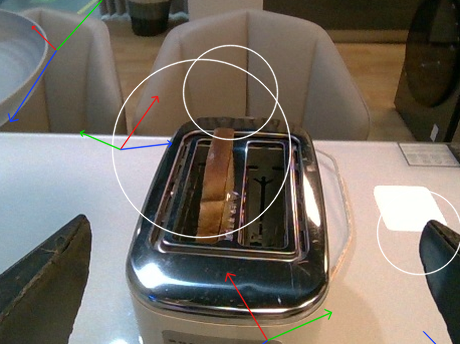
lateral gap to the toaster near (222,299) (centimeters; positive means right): -0.8
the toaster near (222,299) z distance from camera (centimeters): 27.2
